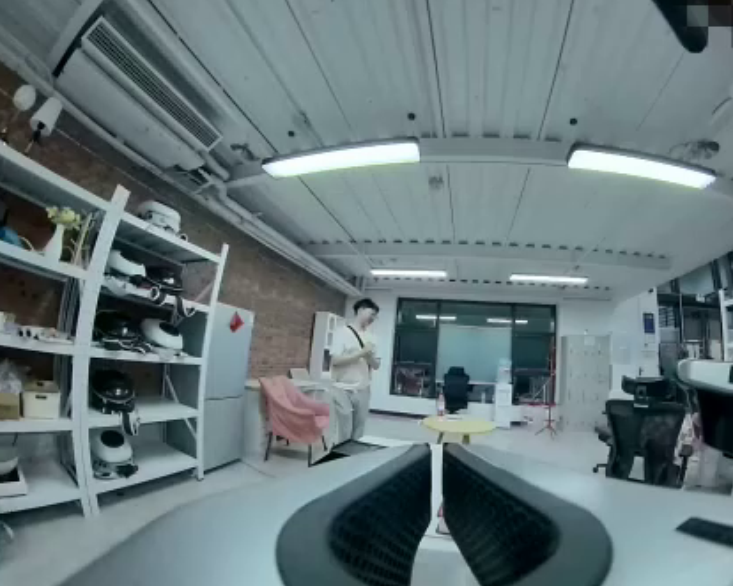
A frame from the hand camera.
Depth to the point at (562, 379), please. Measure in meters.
About 4.013 meters.
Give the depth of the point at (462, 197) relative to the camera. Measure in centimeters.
The point at (462, 197) sits about 265.9 centimeters away.
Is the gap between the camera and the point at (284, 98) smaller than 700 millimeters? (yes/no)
No
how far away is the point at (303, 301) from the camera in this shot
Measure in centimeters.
Depth: 470.9 centimeters.
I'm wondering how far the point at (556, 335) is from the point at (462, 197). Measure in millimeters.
Approximately 3651 millimeters.
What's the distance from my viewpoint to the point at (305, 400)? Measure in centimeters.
The camera is 313.5 centimeters from the point at (305, 400).
